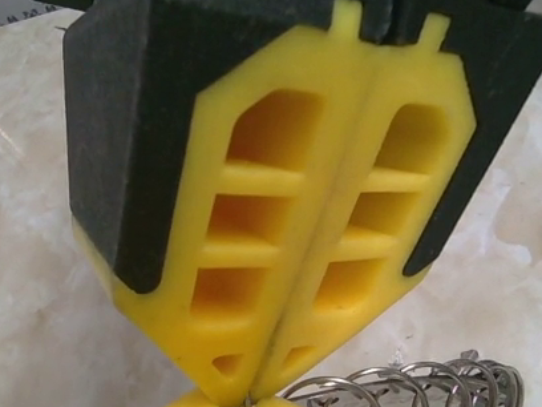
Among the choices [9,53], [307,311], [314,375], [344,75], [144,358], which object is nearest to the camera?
[344,75]

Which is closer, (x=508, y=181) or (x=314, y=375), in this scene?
(x=314, y=375)

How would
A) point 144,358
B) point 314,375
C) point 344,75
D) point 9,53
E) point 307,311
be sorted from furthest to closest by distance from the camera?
1. point 9,53
2. point 144,358
3. point 314,375
4. point 307,311
5. point 344,75

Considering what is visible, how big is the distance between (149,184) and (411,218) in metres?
0.038

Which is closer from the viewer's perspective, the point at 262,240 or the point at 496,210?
the point at 262,240

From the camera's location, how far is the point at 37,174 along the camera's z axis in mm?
409

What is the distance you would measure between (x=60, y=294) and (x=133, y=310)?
0.963 ft

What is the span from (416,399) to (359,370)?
39 mm

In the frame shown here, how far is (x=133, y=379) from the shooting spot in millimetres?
278

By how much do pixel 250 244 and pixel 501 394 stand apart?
185mm

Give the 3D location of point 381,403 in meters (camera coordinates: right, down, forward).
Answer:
(0.049, 0.088, 0.229)

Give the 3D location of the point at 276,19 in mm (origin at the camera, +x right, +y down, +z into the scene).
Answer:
(0, -17, 49)

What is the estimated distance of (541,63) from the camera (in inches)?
2.65

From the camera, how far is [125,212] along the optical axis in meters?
0.055

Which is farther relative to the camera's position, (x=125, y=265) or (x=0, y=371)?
(x=0, y=371)

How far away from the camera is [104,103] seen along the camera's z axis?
0.060 meters

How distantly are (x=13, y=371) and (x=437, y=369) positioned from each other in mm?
241

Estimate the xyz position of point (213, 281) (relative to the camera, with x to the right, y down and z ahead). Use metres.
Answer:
(-0.008, 0.011, 0.072)

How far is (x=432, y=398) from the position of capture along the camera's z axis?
0.713 ft

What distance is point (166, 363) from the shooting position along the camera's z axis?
0.279 meters

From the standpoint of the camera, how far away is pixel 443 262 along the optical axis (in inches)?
10.85

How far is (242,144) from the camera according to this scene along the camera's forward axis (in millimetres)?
64

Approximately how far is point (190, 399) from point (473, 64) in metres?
0.065
